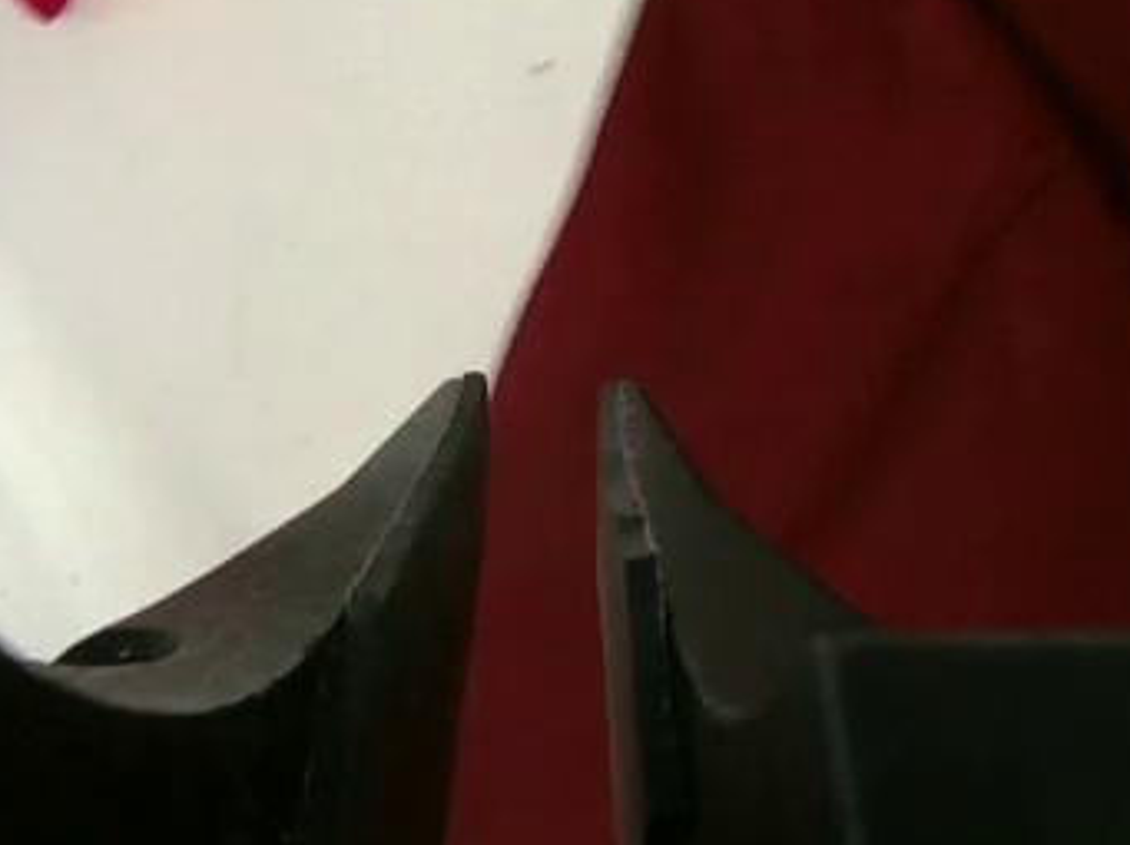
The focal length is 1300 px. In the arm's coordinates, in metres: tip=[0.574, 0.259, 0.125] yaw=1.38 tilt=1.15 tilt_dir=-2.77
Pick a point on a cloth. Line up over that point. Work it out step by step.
Cloth: pixel (1055, 326)
Going straight down, the gripper lands at: (1000, 368)
Error right in the picture ≈ 0.009 m
Error up in the picture ≈ 0.007 m
Picture right, in the arm's axes = (cos(yaw), sin(yaw)) = (cos(1.38), sin(1.38)) = (0.190, 0.982)
Picture up, in the arm's axes = (-sin(yaw), cos(yaw)) = (-0.982, 0.190)
Move = error right × picture right + error up × picture up = 0.009 × (0.190, 0.982) + 0.007 × (-0.982, 0.190) = (-0.005, 0.010) m
Target = tip + move = (0.574, 0.259) + (-0.005, 0.010) = (0.569, 0.269) m
Length of the move = √((-0.005)² + 0.010²) = 0.011 m
Lined up before moving (within 0.02 m)? 0.011 < 0.02, so yes
